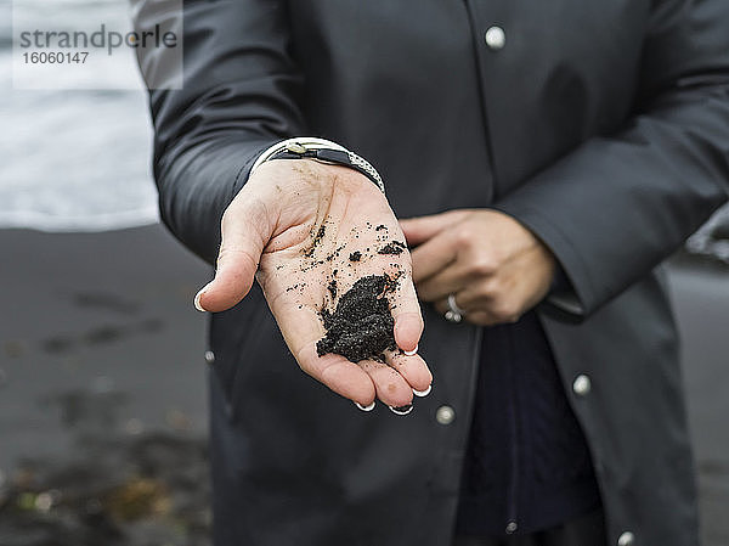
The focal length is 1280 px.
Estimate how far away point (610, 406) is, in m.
0.787
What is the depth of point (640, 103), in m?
0.831
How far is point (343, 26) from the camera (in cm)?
72.6
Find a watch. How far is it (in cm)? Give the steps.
Position in the image: (320, 156)
Opposite edges: (264, 151), (378, 173)
Span in pixels = √((378 − 264)² + (173 − 151)²) = 116 px
True span ≈ 5.9 cm
Depth = focal length × true span / span in pixels = 1280 × 5.9 / 116 = 65.1 cm
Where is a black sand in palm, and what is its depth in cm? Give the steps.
Position in the image: (361, 321)
Opposite edges: (342, 355), (388, 275)
Span in pixels = √((388 − 342)² + (355 − 275)²) = 92 px
True span ≈ 4.6 cm
Depth = focal length × true span / span in pixels = 1280 × 4.6 / 92 = 64.0 cm
